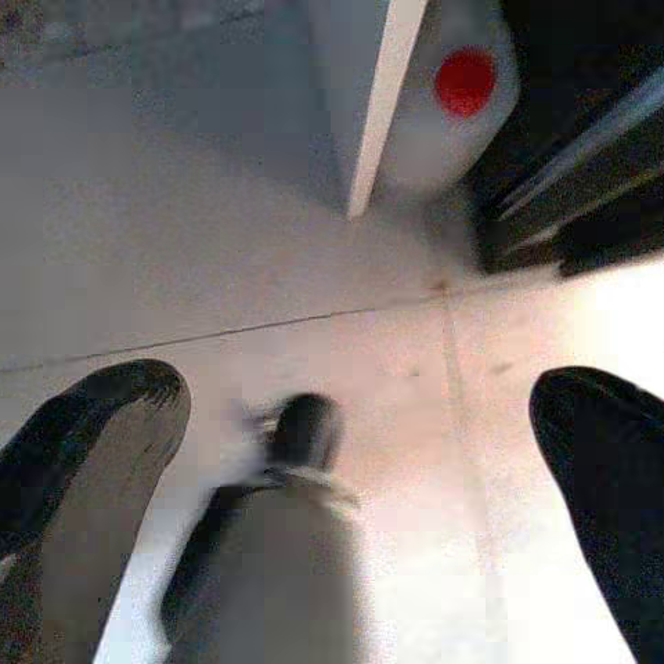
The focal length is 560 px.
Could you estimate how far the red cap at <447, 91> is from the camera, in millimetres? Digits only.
440
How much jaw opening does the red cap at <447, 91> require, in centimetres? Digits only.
4.6
